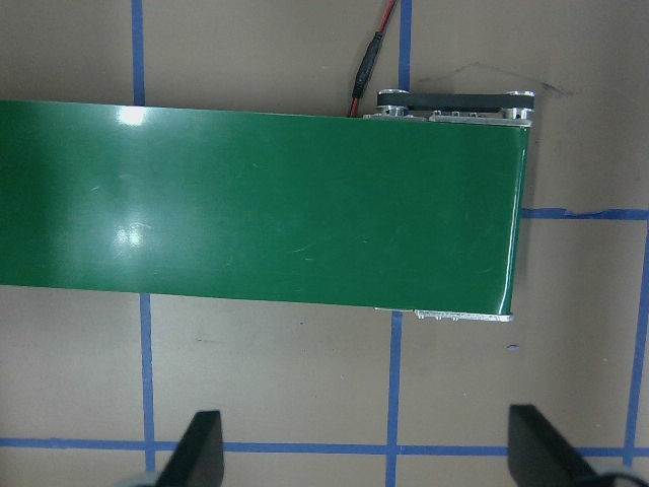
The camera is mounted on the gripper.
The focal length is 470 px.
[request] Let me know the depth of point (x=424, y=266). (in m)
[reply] 0.384 meters
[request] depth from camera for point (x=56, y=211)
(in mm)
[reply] 384 millimeters
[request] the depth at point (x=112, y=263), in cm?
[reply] 38.9 centimeters
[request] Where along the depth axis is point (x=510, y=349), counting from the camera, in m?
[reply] 0.459 meters
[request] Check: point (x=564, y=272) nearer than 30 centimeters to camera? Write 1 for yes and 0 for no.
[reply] 0
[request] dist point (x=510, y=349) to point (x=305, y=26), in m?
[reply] 0.361 meters
